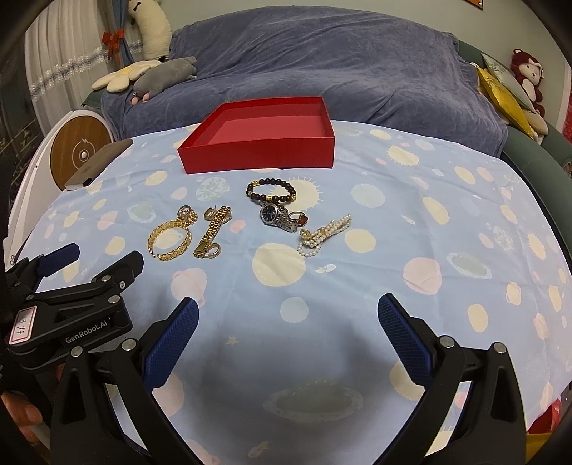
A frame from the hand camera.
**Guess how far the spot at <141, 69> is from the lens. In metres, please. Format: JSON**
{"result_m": 0.822}

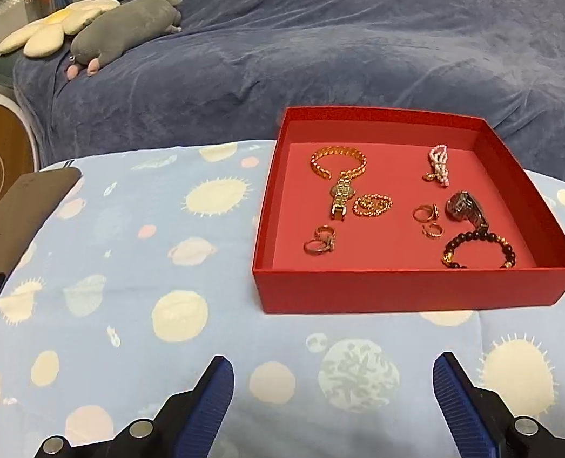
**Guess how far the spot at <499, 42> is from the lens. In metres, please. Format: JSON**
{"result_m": 0.793}

